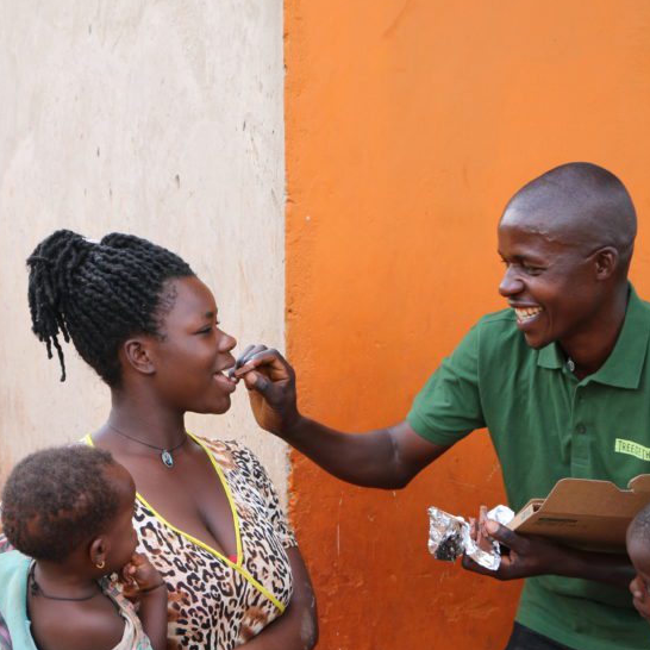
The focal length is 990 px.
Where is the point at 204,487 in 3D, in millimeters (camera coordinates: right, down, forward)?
(-245, 330, 1994)

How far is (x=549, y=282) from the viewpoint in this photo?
2172 millimetres

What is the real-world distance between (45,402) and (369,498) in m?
3.05

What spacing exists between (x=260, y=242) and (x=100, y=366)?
37.4 inches

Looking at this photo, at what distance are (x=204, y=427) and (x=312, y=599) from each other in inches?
55.4

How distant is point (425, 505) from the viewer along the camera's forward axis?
295 cm

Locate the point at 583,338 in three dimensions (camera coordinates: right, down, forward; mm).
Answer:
(580, 32, 2257)

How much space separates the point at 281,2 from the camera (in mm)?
2696

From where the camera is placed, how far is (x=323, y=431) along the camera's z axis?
2.47 m

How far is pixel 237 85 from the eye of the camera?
9.84 ft

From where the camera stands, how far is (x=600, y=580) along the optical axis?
7.27 feet

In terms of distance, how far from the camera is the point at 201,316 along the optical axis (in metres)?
2.00

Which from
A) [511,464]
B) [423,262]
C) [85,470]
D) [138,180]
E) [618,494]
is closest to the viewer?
[85,470]

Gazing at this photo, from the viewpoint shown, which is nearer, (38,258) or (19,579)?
(19,579)

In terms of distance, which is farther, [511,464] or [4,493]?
[511,464]

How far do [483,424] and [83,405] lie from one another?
8.54ft

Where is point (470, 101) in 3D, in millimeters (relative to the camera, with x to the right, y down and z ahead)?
(421, -645, 2925)

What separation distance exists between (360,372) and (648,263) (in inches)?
39.7

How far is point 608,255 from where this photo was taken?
2.19 meters

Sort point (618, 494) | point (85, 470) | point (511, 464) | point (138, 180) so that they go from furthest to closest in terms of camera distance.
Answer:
point (138, 180)
point (511, 464)
point (618, 494)
point (85, 470)

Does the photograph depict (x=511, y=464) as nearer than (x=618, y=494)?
No

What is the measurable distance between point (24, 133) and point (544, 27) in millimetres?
3618

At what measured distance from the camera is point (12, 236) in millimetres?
6103
